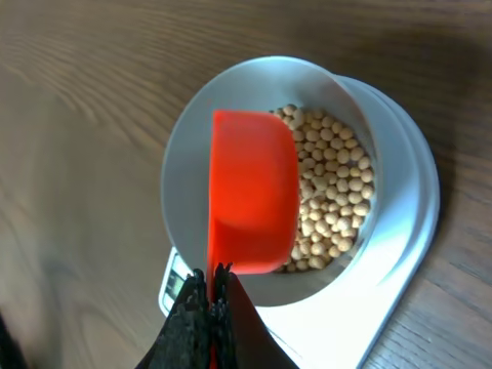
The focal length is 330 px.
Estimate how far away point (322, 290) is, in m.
0.131
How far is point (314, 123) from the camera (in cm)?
17.9
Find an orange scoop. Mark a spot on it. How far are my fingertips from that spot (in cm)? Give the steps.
Where the fingertips would meet: pixel (201, 305), depth ≈ 9.5 cm
Orange scoop: pixel (253, 160), depth ≈ 10.3 cm
Forward = object depth - fingertip depth = 10.3 - 9.5 = 0.8 cm
Right of the fingertips ≈ 1.6 cm
Down from the fingertips ≈ -4.2 cm
Distance = sqrt(forward^2 + right^2 + down^2) = sqrt(0.8^2 + 1.6^2 + (-4.2)^2) = 4.6 cm
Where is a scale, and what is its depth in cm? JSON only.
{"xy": [326, 341], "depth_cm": 19.0}
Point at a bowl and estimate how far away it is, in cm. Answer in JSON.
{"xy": [270, 82], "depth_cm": 17.0}
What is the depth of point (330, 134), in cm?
17.4
